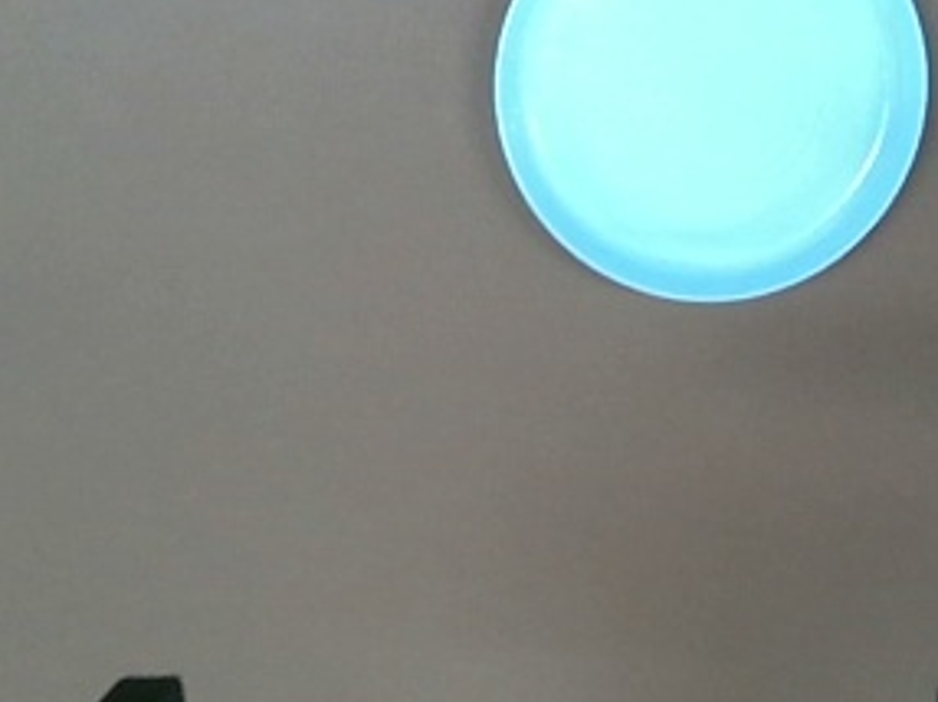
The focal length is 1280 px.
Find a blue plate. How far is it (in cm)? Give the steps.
Pixel: (713, 60)
Endpoints: (496, 83), (926, 83)
Size in pixels = 926 - 496 = 430 px
Real size ~ 18.6 cm
Distance = focal length * real size / size in pixels = 1280 * 18.6 / 430 = 55.4 cm
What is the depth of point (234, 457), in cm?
60.8
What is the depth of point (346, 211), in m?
0.580
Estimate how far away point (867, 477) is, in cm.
60.4
